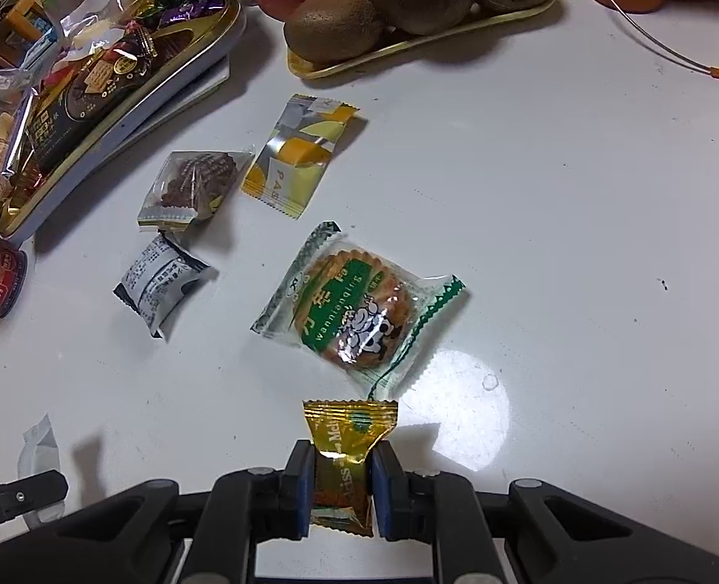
Where along the depth axis is the black-and-white packet located at [160, 282], counting from the camera, in mm? Tell me briefly.
About 253 mm from the camera.
what is distance between the green-edged biscuit pack located at [359, 303] and the black-and-white packet located at [160, 282]
I need it in mm. Answer in a sentence.
The distance is about 128 mm.
I want to know how far the yellow-and-white packet located at [299, 148] is from the small gold candy wrapper located at [347, 460]. I need it in mm. Answer in a sentence.
That's roughly 182 mm.
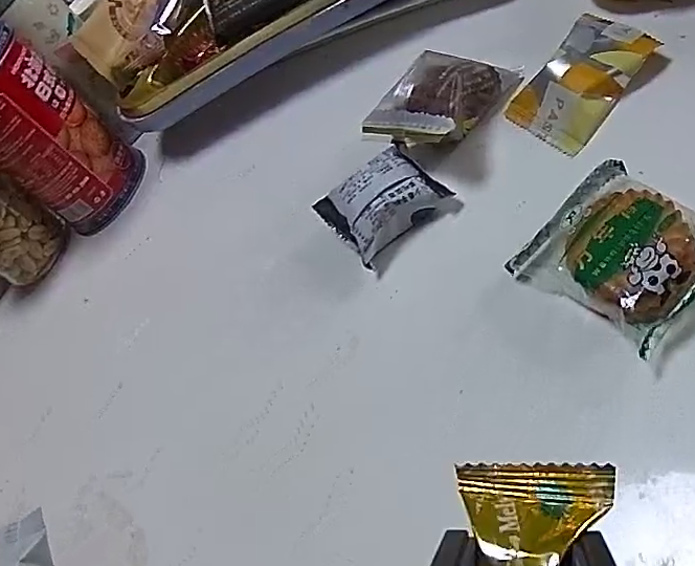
Where along the depth axis is the dark brown biscuit located at [442, 94], counting from the camera, in mm? Tell me briefly.
About 369 mm from the camera.
what is distance between the point at [188, 379] and the small gold-and-green foil candy packet located at [530, 553]
I need it in mm. Answer in a sentence.
The distance is about 305 mm.
I want to know how far the dark brown biscuit located at [442, 94] is from the point at [691, 500]. I need it in mm. Answer in a sentence.
That's roughly 221 mm.
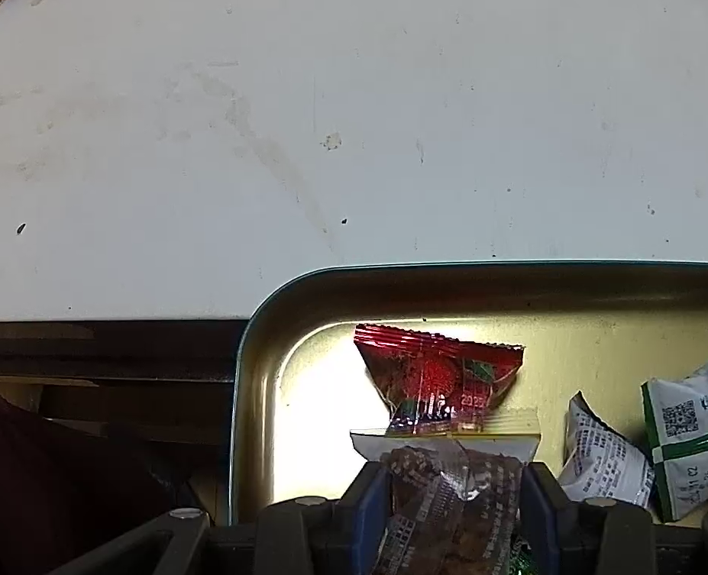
Where along the depth axis is the red strawberry packet located at [439, 376], counting from the camera, in mm? Tell me briefly.
About 193 mm from the camera.
what is distance between the red strawberry packet located at [439, 376] and the gold tray located at [573, 311]
I need it in mm. Answer in a sentence.
The distance is about 79 mm.
I want to know how far the point at [314, 172] is from the point at [309, 168]. I need it in mm. Answer in a sentence.
That's roughly 4 mm.
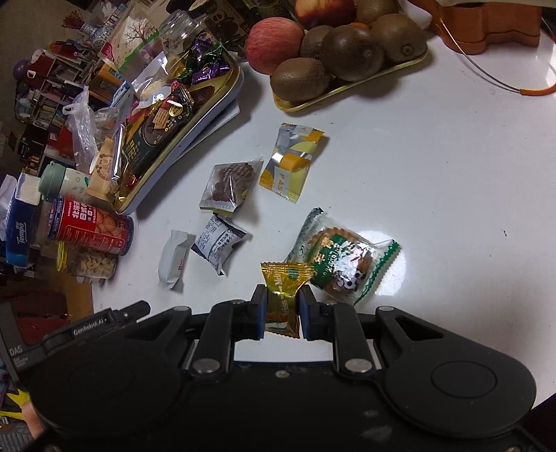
Where along the depth axis is the point at [95, 299], counting from the camera, in mm? Tell me briefly.
About 470 mm from the camera.
what is distance between the point at [292, 185] and the small gold foil candy packet located at [283, 285]
I need it in mm. Answer in a sentence.
The distance is about 128 mm.
I want to know how far the point at [147, 185] is from the point at [367, 277]. I need it in mm. Answer in a sentence.
That's roughly 321 mm.
